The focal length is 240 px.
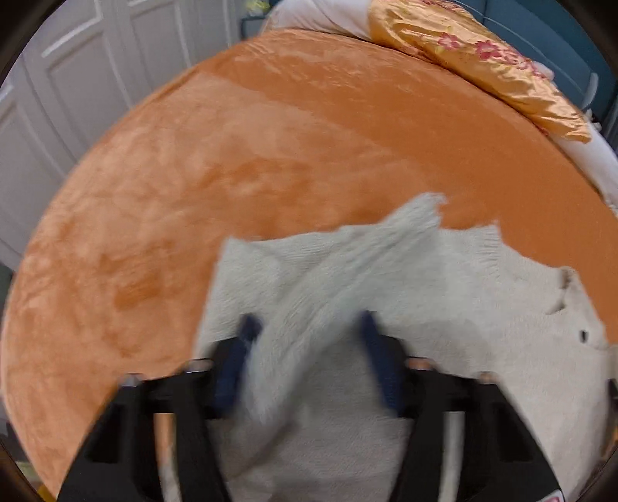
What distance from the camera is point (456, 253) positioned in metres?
0.149

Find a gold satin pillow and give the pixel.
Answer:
[482, 50]

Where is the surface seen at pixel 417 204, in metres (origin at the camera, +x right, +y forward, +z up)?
(0.079, 0.162, 0.041)

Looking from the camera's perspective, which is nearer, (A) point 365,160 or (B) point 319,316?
(B) point 319,316

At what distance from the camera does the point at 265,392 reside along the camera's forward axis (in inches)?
4.27

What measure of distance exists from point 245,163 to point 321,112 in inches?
4.59

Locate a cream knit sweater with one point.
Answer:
(482,309)

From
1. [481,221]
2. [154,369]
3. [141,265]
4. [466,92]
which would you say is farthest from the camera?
[466,92]

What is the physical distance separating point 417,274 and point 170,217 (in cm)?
18.2

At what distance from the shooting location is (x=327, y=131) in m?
0.216

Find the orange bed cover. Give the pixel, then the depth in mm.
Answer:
(270,154), 195 mm

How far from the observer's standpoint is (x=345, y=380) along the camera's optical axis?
11.7 cm

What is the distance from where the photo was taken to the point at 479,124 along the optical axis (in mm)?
275

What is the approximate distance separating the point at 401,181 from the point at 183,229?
0.595ft

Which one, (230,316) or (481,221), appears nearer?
(230,316)

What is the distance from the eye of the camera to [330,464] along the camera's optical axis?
90 mm

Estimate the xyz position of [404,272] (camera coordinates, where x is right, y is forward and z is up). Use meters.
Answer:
(0.059, 0.142, -0.008)

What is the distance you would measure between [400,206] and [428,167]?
0.070 m

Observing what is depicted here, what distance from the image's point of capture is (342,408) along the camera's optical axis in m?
0.109

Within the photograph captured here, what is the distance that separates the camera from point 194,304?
0.135m
